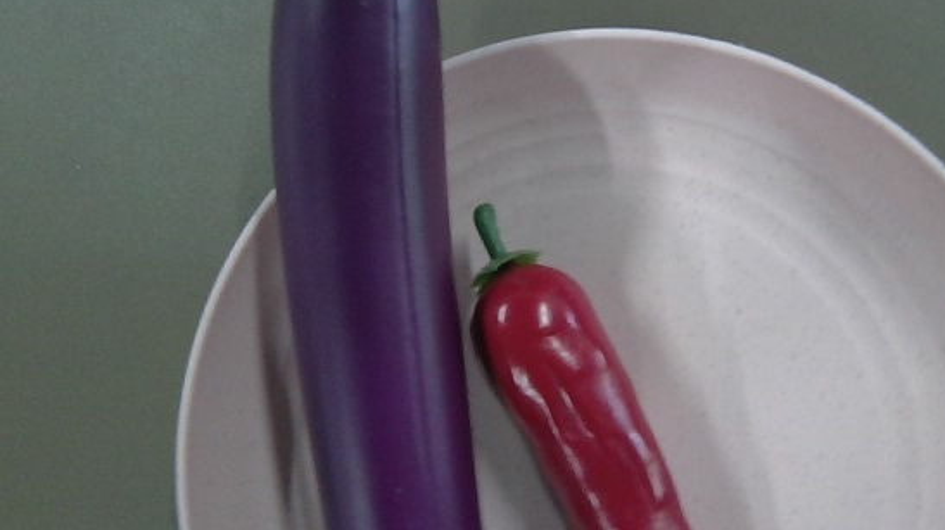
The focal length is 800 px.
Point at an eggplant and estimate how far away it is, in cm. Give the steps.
Position in the image: (358, 113)
Edges: (283, 259), (450, 243)
Size in the image = sqrt((450 - 283)^2 + (259 - 243)^2) = 168 px
True size ≈ 3.8 cm
Depth = focal length * true size / size in the image = 800 * 3.8 / 168 = 18.1 cm
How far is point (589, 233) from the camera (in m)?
0.229
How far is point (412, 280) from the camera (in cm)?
18.1
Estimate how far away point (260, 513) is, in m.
0.228
